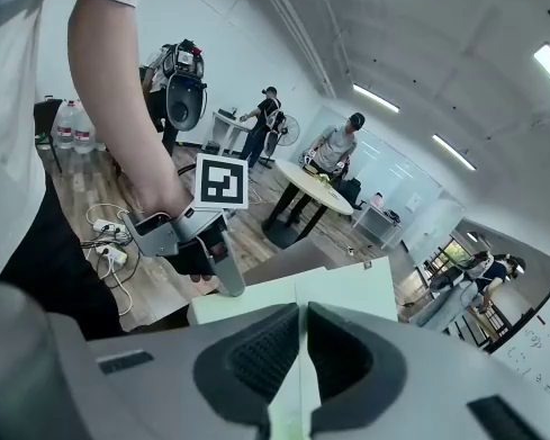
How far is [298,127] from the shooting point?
4.113 m

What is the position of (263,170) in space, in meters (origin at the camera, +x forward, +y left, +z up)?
(3.892, 0.276, 1.149)

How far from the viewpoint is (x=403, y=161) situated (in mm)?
3562

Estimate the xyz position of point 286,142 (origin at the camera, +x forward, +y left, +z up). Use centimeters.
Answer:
(421.6, -25.5, 203.4)

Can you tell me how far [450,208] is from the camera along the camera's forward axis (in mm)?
3287

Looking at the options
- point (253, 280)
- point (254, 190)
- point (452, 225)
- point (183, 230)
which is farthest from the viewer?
point (452, 225)

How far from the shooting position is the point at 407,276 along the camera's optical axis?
117.84 inches

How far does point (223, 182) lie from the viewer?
197 millimetres

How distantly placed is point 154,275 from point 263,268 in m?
0.938

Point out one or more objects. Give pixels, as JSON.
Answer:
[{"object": "cover sheet", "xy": [303, 386]}]

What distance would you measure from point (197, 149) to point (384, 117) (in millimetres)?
4570

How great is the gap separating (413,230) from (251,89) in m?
5.534

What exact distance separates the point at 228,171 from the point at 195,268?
0.148 metres

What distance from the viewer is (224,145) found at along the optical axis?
9.498ft

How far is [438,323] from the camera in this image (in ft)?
3.722

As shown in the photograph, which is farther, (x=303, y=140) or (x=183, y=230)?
(x=303, y=140)

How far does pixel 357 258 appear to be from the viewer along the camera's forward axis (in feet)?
8.257

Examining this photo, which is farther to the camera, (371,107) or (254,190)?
(371,107)
